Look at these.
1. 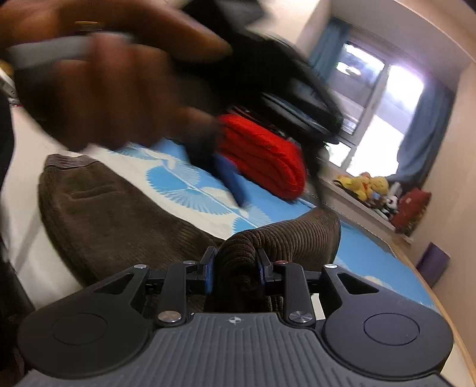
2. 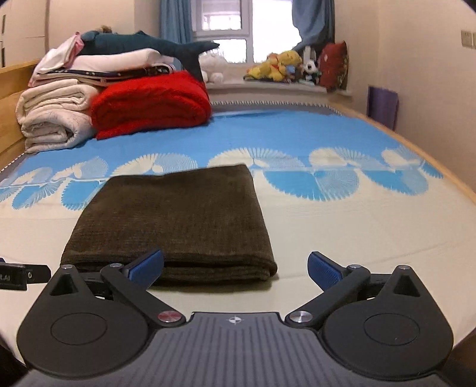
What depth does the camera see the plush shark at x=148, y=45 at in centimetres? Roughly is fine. 89 cm
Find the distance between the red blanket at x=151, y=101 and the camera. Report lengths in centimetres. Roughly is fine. 85 cm
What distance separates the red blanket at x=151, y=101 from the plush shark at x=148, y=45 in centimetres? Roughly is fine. 40 cm
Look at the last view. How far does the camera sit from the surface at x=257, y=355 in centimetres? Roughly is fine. 4 cm
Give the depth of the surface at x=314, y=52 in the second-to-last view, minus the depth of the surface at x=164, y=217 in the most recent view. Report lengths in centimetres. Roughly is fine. 155 cm
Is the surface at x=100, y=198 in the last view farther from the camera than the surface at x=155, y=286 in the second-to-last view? yes
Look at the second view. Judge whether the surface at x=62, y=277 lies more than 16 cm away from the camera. no
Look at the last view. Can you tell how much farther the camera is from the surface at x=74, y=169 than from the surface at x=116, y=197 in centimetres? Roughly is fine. 27 cm
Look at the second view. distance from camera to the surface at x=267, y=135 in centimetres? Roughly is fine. 85 cm
